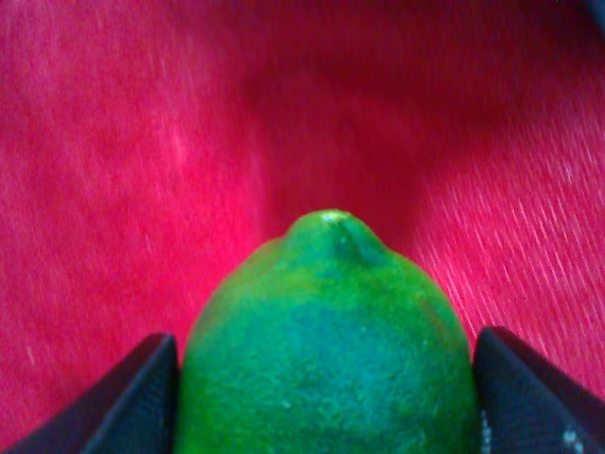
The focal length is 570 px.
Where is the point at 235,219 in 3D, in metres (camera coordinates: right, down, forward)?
(-0.023, -0.001, 0.204)

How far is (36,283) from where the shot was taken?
0.236m

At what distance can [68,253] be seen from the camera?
0.747ft

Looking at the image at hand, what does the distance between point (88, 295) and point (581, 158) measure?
183mm

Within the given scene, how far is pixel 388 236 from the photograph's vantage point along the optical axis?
19.1cm

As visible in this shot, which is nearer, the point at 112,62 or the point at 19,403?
the point at 112,62

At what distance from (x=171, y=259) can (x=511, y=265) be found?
0.392 ft

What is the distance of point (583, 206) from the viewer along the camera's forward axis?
6.78 inches

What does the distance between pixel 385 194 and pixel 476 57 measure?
0.162 ft

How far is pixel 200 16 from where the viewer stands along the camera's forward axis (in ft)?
0.618

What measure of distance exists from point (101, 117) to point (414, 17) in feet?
0.374

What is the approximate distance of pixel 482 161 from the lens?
6.97 inches

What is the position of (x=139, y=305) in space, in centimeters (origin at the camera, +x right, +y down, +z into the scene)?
(-6.3, 3.2, 22.4)

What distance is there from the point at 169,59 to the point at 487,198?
0.114 meters

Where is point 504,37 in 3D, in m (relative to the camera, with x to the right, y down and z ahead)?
(0.059, -0.054, 0.168)

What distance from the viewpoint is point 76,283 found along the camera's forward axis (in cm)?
23.0

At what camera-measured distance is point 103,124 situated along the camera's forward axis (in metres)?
0.209

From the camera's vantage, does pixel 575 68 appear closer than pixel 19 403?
Yes

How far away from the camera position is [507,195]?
17.8cm
